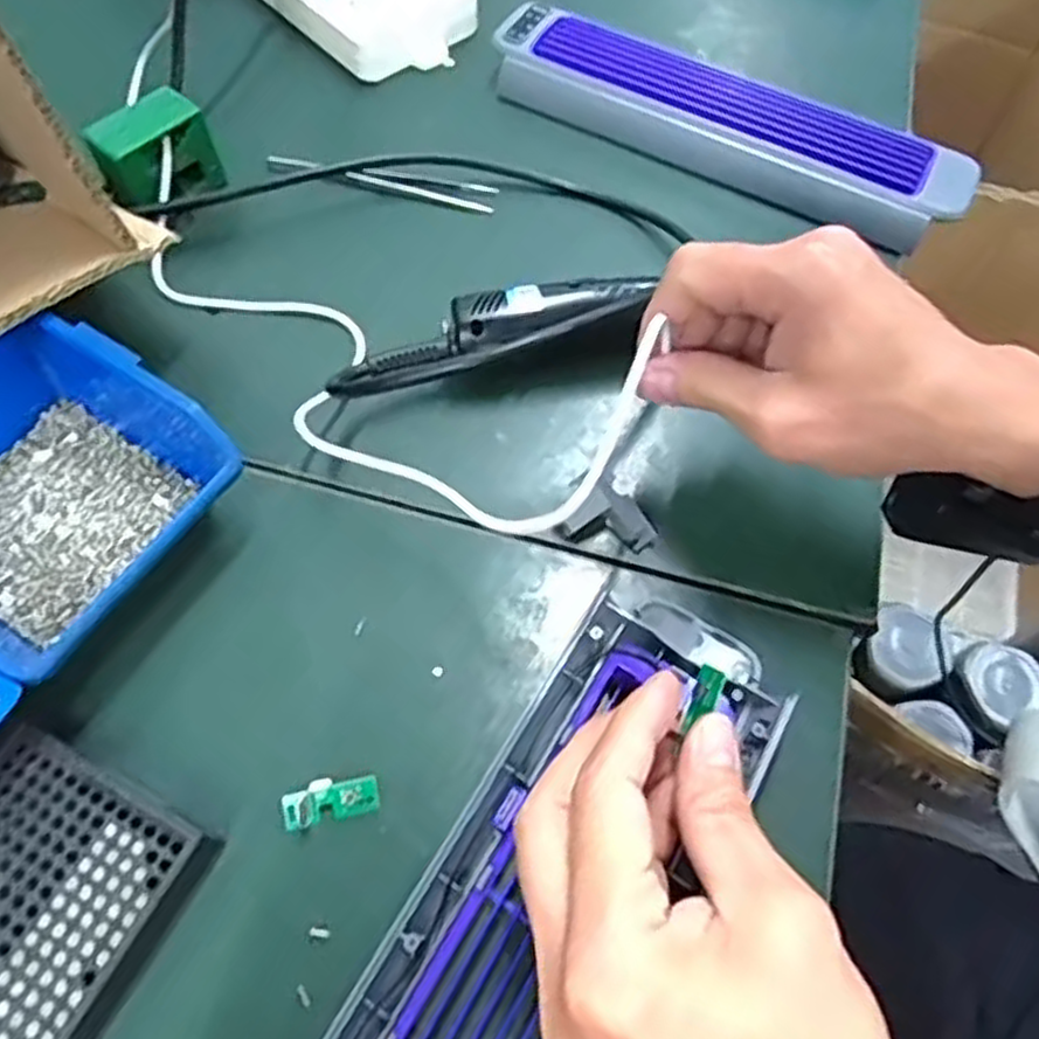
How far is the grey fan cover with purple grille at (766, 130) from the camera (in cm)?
51.9
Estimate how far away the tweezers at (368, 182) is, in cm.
48.9
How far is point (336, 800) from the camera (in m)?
0.32
